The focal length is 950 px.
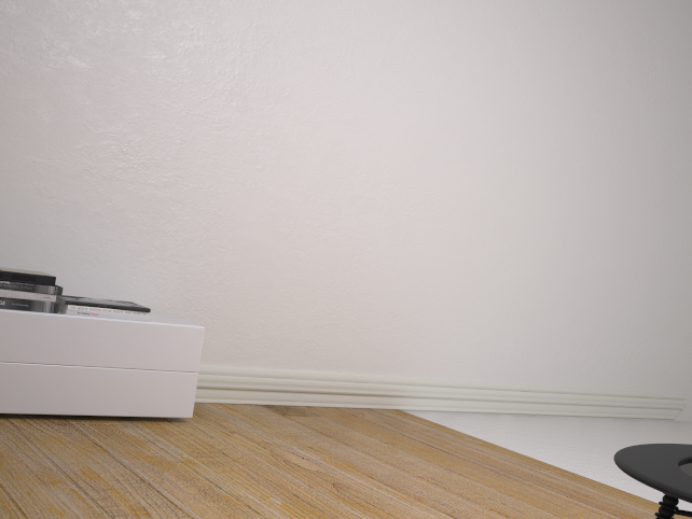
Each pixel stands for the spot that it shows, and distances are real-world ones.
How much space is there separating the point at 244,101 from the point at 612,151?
8.43 feet

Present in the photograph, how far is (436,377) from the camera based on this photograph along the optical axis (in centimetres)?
550

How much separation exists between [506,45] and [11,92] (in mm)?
2741

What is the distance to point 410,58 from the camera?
5.26 metres

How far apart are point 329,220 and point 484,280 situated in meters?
1.11

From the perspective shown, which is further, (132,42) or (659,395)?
(659,395)

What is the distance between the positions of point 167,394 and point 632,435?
9.52 feet

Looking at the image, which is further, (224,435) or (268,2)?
(268,2)

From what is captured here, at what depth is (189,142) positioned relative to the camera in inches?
184

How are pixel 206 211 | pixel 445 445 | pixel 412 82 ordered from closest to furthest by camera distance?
pixel 445 445 < pixel 206 211 < pixel 412 82

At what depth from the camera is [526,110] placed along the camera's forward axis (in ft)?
18.7

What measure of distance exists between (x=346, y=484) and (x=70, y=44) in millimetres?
2319

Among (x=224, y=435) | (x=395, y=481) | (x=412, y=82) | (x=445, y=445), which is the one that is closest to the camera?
(x=395, y=481)

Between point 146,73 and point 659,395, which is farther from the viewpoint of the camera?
point 659,395

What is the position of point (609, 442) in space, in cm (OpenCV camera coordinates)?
(148, 103, 523)

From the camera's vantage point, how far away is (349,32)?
506cm

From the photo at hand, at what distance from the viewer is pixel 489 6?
550cm

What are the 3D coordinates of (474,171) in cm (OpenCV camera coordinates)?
(75, -51, 553)

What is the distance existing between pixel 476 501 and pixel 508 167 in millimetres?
2713

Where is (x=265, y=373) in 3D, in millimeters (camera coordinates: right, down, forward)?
(-404, 581, 4942)

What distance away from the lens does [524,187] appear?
5.73 meters

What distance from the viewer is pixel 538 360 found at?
5888mm

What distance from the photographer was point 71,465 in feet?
10.7
